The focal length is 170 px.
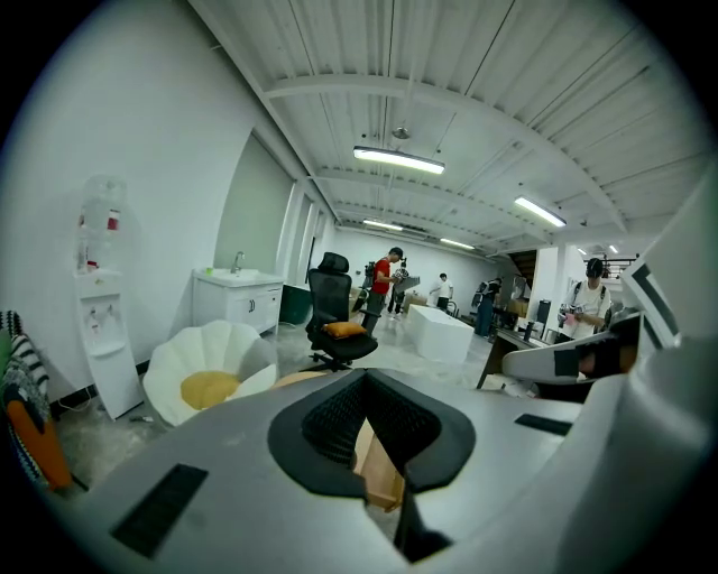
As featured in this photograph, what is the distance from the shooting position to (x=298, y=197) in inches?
113.07

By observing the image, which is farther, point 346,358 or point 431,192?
point 431,192

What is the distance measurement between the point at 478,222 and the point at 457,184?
167.7 centimetres

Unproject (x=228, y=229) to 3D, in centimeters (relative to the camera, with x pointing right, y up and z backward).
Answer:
(-152.4, 66.6, -156.9)

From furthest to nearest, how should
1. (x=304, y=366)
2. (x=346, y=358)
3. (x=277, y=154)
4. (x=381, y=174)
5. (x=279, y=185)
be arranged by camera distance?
(x=381, y=174), (x=279, y=185), (x=277, y=154), (x=304, y=366), (x=346, y=358)

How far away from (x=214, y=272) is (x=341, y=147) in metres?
2.412

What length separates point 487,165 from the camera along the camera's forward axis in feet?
5.649

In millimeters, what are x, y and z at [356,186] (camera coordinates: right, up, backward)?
(-156, 2223, -3395)

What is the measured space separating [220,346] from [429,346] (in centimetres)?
241.9

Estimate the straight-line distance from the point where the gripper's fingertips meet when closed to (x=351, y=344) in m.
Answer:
1.329

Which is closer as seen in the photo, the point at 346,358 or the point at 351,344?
the point at 346,358

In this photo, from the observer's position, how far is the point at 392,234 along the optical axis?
4625 millimetres

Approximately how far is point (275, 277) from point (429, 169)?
2.359 meters

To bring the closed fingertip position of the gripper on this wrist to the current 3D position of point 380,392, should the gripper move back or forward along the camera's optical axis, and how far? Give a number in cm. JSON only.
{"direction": "back", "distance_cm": 2.3}

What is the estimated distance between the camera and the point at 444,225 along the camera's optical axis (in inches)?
173.46

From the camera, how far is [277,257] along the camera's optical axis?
2869mm

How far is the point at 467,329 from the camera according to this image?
2262mm

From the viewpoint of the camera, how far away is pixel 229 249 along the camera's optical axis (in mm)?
1671

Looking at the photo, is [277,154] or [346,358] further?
[277,154]

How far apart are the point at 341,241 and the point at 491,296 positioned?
14.322 ft

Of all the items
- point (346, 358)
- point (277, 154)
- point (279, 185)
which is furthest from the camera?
point (279, 185)

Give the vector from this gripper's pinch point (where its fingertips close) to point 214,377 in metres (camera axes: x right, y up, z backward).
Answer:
(-0.978, -0.532, -0.714)

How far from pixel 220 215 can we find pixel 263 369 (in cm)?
150.6

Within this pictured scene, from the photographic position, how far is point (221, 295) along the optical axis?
1.151 meters

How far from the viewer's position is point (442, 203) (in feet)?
10.771

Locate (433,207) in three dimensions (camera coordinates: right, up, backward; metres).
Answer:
(1.647, 1.883, -3.610)

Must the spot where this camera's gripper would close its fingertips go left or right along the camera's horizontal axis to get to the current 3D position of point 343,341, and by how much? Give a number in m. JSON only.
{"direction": "left", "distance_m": 0.173}
